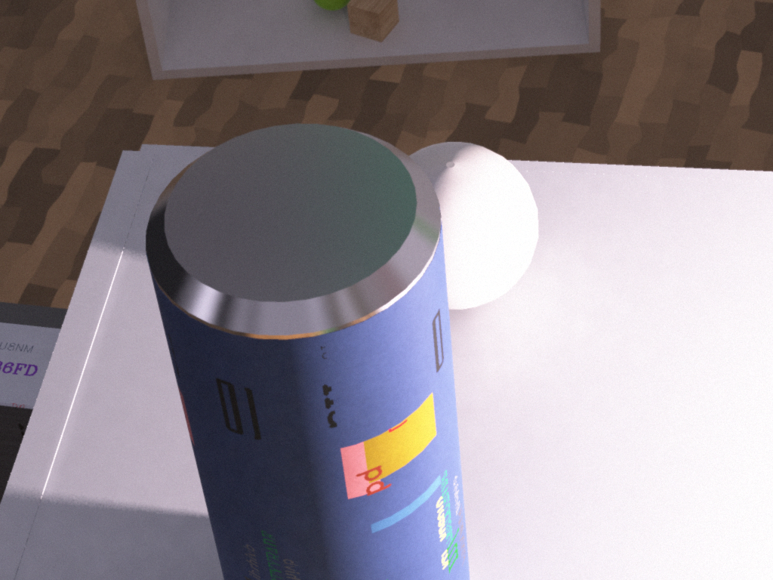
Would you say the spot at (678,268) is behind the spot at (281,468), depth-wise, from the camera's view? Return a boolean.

True

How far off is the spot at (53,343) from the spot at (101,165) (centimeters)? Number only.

185.0

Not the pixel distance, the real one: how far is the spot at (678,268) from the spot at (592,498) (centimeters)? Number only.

7.9

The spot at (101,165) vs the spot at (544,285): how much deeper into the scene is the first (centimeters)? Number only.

207.1

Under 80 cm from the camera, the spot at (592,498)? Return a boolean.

True

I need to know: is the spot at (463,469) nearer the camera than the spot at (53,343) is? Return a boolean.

True

